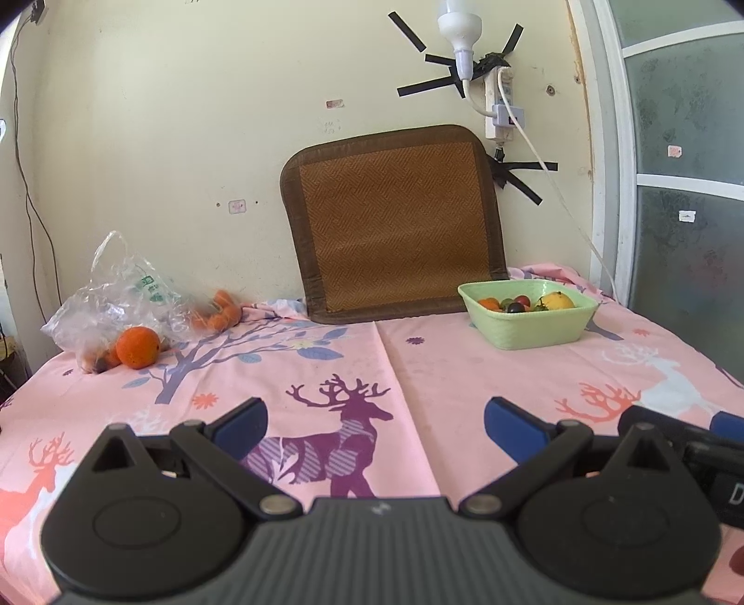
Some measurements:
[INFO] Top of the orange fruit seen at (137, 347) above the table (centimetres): 6
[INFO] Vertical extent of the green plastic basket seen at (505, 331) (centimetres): 5
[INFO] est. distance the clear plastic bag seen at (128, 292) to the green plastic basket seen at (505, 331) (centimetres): 61
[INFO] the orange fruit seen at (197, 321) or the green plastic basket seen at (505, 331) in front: green plastic basket
